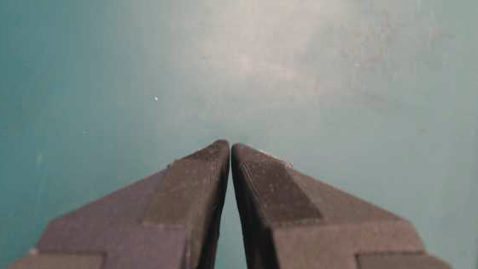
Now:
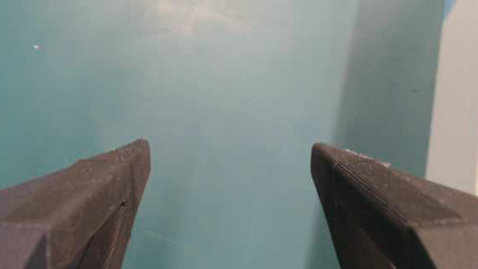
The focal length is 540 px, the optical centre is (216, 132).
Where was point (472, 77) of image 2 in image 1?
out of view
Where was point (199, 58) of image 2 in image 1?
[333, 117]
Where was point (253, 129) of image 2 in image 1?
[394, 203]
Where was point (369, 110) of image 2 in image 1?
out of view
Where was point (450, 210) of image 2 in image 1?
on the gripper
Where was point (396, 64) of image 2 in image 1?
out of view
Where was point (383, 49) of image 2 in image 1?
out of view
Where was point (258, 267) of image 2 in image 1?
out of view
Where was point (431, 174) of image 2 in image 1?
out of view
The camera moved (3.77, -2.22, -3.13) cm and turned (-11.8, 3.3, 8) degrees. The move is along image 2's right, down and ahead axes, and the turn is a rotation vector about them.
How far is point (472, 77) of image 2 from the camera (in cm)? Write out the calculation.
Match in image 1: out of view, so can't triangulate
Estimated depth ≈ 20.0 cm
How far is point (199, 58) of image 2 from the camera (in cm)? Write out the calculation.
Match in image 1: (333, 117)
Lens distortion: small
Corrected for the turn = (333, 117) rotated by (11.8, -3.3, -8) degrees = (293, -10)
Shift in x = 293 - 199 = 94 px
Pixels from centre = 293 - 216 = 77 px
Depth = (focal length · move right - pixels from centre · move ahead) / shift = (540 · 3.77 - 77 · (-3.13)) / 94 = (2035.8 - (-241.01)) / 94 = 2276.81 / 94 = 24.2 cm
